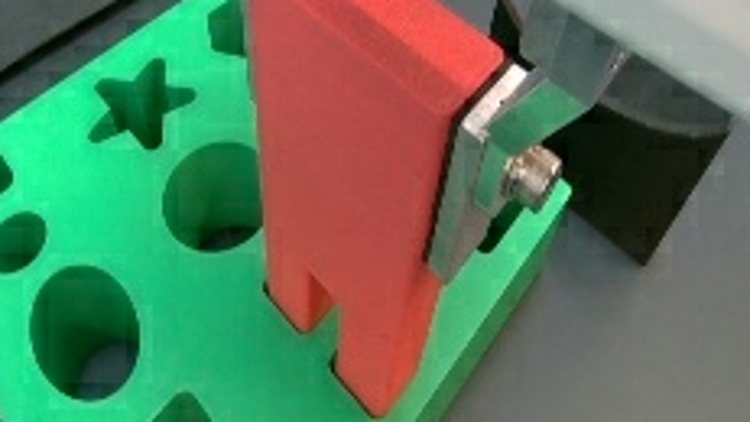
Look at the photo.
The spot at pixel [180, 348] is 0.049m above the table.
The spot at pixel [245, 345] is 0.049m above the table.
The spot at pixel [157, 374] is 0.049m above the table.
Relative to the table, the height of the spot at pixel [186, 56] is 0.053m.
